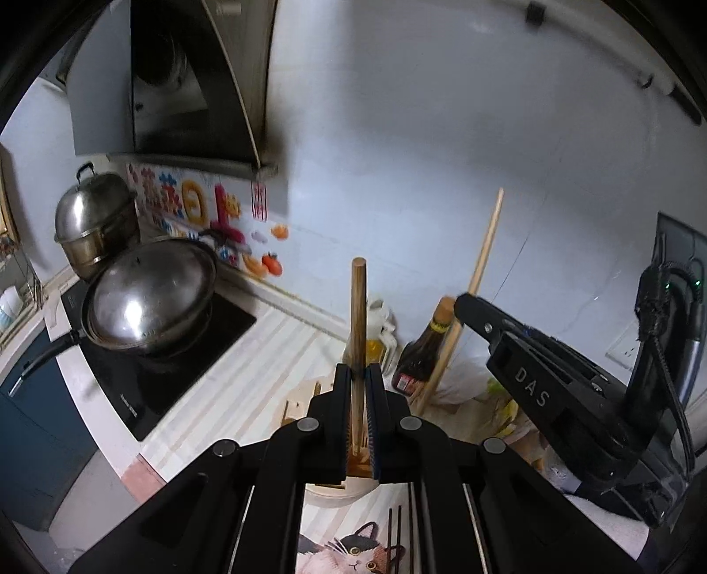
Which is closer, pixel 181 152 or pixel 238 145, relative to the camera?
pixel 238 145

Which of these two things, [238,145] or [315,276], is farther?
[315,276]

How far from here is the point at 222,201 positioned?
1.795ft

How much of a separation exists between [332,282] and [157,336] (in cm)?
35.8

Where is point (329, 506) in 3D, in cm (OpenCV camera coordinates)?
(-4.1, 33.6, 34.4)

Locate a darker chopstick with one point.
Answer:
[358,318]

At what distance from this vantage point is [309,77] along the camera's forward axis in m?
0.304

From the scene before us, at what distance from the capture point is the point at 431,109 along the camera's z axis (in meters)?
0.275

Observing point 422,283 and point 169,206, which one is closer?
point 422,283

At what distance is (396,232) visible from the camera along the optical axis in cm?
41.6

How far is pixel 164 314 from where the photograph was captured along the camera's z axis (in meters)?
0.413

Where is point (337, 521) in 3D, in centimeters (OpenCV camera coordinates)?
(-2.9, 36.4, 33.3)

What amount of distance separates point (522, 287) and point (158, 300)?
0.640 metres

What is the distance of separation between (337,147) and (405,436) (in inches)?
15.94

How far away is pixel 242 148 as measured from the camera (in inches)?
13.05

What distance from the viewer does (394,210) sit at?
394 millimetres

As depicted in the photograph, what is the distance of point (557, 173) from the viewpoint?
0.803ft

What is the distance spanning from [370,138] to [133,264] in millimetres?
497
